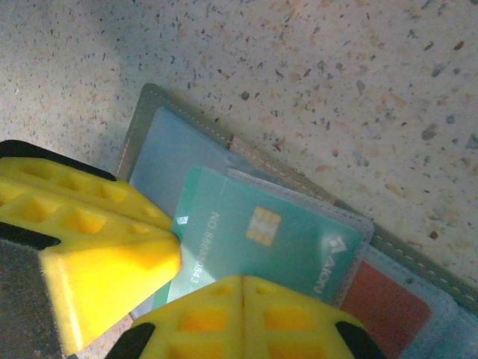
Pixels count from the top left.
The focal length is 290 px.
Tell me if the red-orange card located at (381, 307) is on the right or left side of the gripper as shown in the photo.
right

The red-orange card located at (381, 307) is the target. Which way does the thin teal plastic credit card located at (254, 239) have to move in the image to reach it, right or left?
right

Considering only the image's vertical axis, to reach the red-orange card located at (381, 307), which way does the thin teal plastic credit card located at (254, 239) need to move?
down

